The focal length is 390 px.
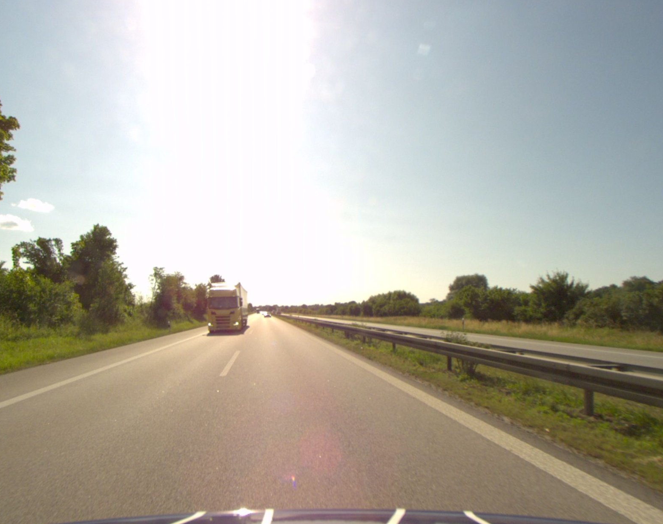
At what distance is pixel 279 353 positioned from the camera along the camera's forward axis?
47.3ft

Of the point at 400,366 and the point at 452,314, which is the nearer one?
the point at 400,366

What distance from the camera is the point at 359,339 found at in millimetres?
17680

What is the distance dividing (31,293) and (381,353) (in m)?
17.9

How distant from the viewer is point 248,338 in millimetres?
22470

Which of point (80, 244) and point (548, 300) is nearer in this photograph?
point (80, 244)

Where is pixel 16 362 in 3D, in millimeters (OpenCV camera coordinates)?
(-11039, 3423, 11589)

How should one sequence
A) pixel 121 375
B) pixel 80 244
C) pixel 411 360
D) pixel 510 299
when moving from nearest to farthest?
pixel 121 375
pixel 411 360
pixel 80 244
pixel 510 299

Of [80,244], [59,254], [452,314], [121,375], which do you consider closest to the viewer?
[121,375]

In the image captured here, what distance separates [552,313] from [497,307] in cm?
641

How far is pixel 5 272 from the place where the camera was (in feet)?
62.8

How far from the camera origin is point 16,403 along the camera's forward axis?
20.7 feet

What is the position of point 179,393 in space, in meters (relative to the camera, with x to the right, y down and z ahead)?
(-3.22, 2.72, 7.43)

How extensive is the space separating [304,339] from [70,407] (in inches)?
569

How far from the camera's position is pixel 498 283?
49779 mm

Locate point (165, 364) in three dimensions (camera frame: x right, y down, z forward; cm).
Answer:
(-548, 331, 1162)

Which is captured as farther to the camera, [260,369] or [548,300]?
[548,300]

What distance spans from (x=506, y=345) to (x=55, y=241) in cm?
3046

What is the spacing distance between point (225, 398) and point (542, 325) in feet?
123

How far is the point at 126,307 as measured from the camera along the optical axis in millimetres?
33778

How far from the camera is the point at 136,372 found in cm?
1006

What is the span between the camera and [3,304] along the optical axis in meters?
16.0

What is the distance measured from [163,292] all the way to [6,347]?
94.4 ft
